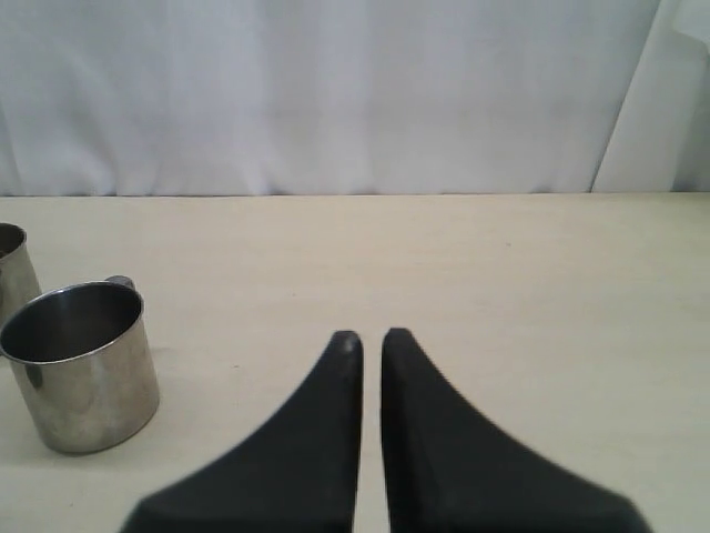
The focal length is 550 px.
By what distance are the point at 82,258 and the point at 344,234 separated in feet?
0.900

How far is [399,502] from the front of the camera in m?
0.083

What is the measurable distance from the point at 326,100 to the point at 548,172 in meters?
0.299

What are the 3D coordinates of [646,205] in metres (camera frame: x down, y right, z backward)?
(-0.048, 0.365, -0.689)

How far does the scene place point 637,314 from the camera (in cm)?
48.4

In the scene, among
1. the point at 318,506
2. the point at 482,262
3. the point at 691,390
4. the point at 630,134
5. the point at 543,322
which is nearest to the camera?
the point at 318,506

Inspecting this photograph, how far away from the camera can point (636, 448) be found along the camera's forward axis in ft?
1.163

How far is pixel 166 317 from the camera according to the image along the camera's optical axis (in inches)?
18.78

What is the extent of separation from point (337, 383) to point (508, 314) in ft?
1.371

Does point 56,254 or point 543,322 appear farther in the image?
point 56,254

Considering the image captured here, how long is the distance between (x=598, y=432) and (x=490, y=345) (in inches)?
4.03

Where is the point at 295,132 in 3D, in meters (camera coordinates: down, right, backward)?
(-0.137, -0.072, -0.671)

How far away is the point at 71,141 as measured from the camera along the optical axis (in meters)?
0.671

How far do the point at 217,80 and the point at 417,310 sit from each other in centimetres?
36.0

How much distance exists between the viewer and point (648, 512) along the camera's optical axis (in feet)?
1.029

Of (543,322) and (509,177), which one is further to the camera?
(509,177)

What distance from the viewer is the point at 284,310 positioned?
0.486 m

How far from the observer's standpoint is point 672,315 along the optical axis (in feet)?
1.584

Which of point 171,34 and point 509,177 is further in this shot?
point 509,177

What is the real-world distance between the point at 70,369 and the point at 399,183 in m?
0.478

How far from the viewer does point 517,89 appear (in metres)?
0.650

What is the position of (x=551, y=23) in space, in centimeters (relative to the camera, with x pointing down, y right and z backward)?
(-24.5, 22.0, -61.3)

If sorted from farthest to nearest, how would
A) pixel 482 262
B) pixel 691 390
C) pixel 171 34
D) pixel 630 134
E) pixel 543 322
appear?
pixel 630 134 → pixel 171 34 → pixel 482 262 → pixel 543 322 → pixel 691 390
